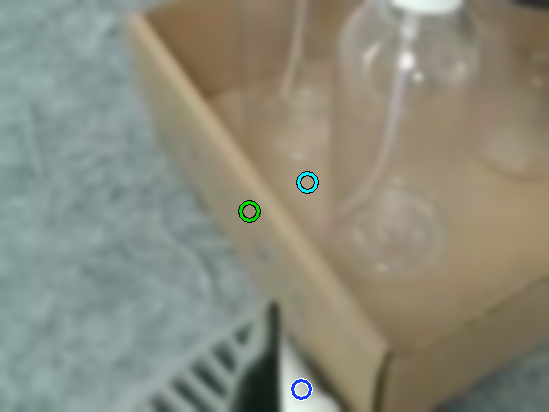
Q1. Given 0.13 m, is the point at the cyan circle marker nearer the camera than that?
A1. no

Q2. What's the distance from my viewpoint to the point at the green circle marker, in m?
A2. 0.256

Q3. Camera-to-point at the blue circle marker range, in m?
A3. 0.243

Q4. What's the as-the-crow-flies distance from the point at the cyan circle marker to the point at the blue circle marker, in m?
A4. 0.089

